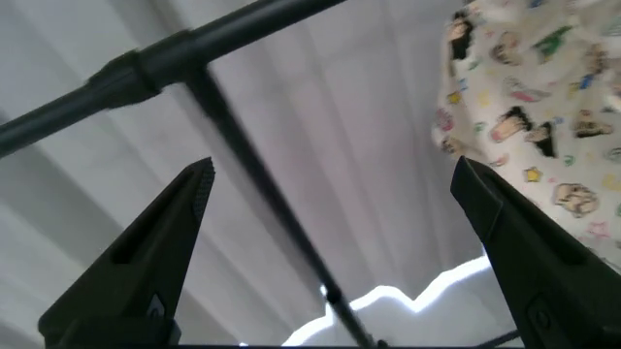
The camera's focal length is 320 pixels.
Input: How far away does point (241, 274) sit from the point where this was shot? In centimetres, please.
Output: 93.1 cm
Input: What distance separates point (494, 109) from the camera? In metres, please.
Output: 0.433 m
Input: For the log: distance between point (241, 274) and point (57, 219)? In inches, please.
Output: 18.7 in
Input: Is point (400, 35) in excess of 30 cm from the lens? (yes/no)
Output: yes
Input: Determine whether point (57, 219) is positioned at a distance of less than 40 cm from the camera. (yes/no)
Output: no
